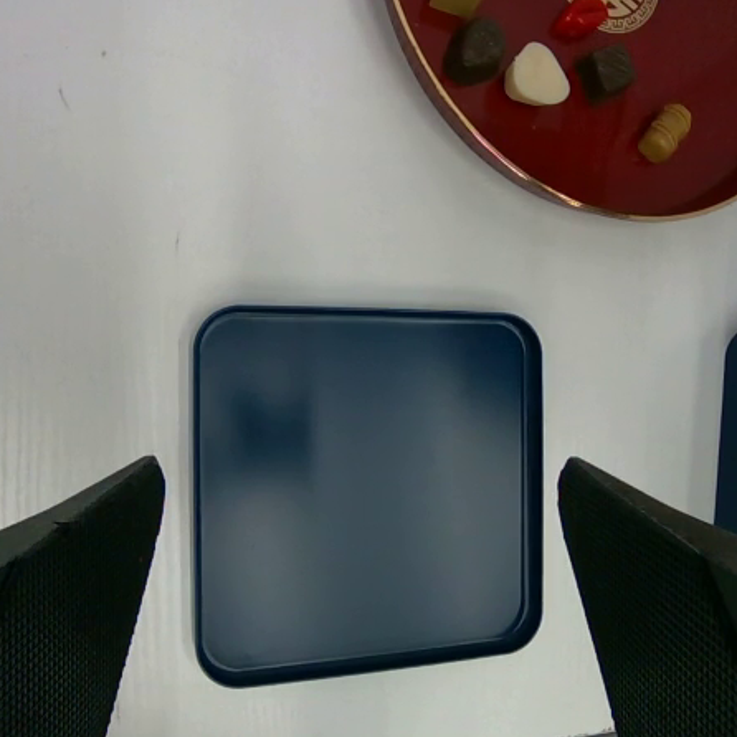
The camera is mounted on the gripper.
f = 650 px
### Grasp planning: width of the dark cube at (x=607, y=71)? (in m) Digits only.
0.027

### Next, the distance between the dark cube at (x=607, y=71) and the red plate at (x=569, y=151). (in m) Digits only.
0.046

